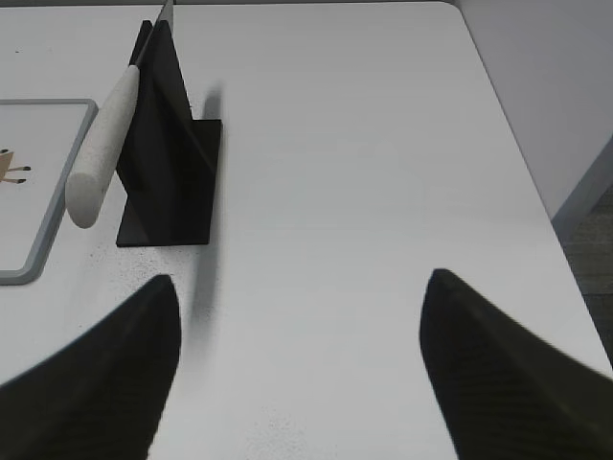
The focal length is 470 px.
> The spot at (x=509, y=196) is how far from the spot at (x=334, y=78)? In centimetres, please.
23.0 cm.
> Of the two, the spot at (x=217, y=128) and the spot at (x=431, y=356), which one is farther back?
The spot at (x=217, y=128).
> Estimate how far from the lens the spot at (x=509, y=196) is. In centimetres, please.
43.0 cm.
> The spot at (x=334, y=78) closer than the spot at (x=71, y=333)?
Nope.
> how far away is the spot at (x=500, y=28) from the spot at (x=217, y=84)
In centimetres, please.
31.2 cm.
